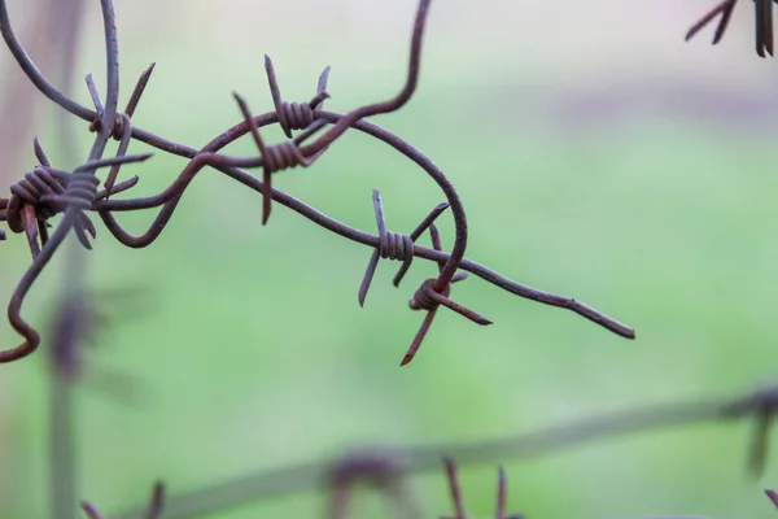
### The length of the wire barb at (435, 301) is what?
35 millimeters

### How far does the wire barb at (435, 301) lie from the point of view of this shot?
323 millimeters

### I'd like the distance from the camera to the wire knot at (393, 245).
317 millimeters

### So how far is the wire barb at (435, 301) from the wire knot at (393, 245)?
18 millimeters

